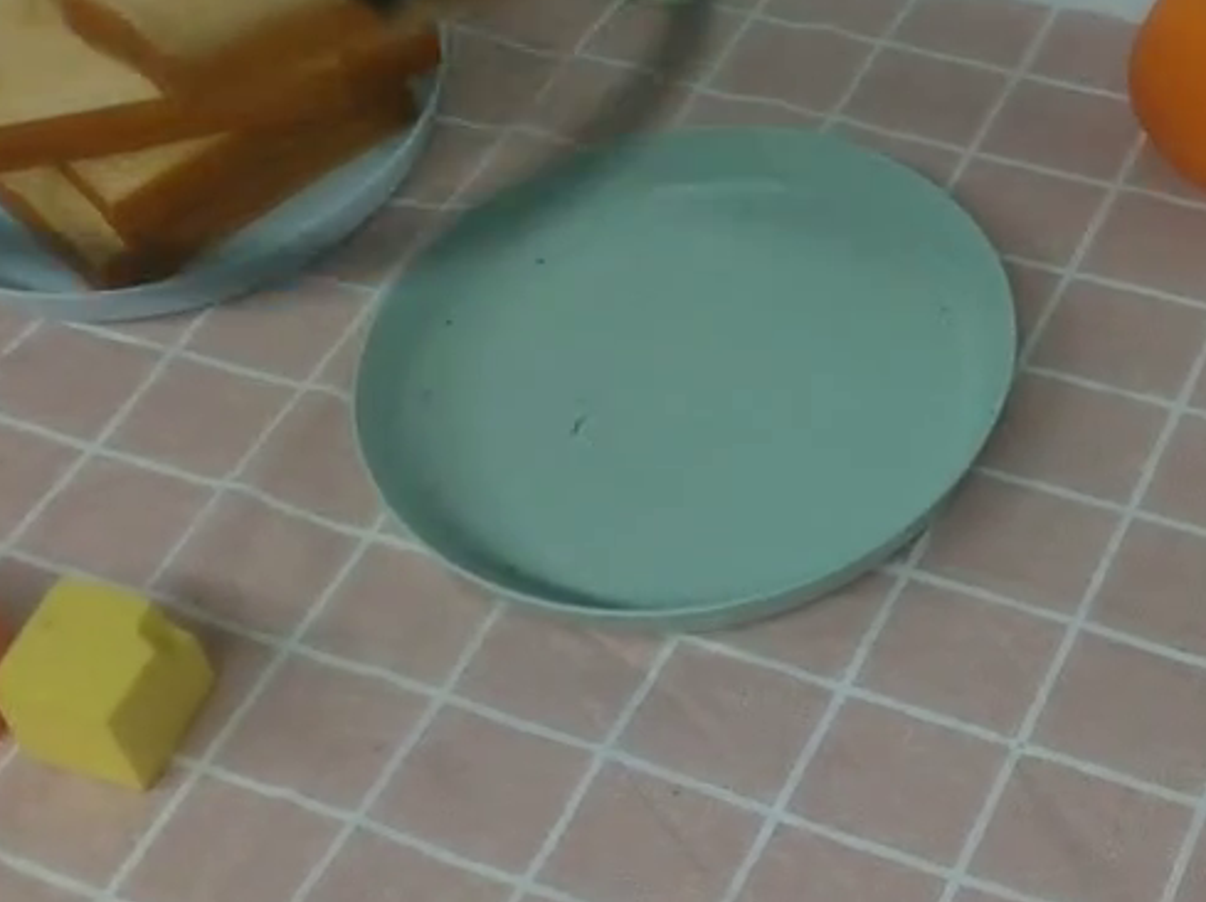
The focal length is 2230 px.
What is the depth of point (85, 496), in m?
0.64
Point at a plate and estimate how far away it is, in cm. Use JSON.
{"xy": [696, 338], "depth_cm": 65.5}
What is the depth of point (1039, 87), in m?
0.72
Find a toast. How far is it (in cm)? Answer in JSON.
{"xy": [213, 11], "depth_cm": 63.6}
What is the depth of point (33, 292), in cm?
68.6
